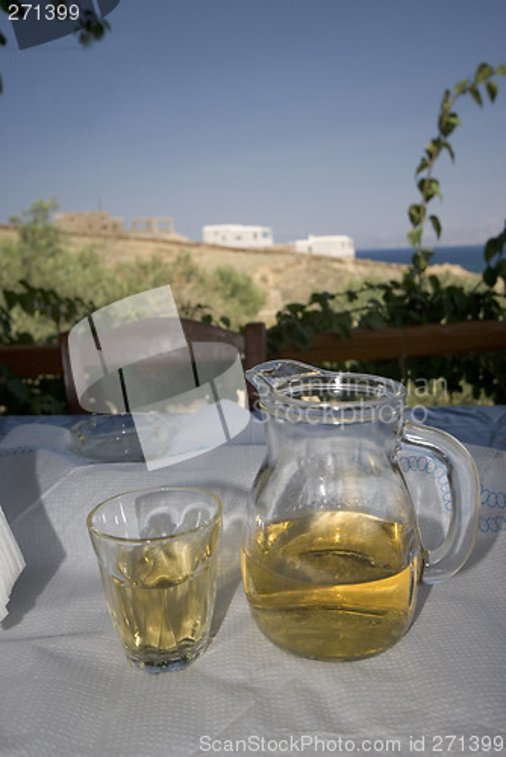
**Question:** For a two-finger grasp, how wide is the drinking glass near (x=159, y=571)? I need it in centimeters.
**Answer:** around 6 cm

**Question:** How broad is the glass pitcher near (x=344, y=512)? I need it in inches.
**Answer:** around 5 in

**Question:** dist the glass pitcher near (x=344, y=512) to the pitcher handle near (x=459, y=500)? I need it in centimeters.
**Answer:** around 6 cm

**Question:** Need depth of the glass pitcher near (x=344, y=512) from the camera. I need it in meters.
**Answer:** around 0.48 m

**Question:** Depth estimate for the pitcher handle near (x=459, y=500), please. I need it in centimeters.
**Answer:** around 45 cm

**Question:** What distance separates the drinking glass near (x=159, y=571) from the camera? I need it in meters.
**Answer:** around 0.45 m

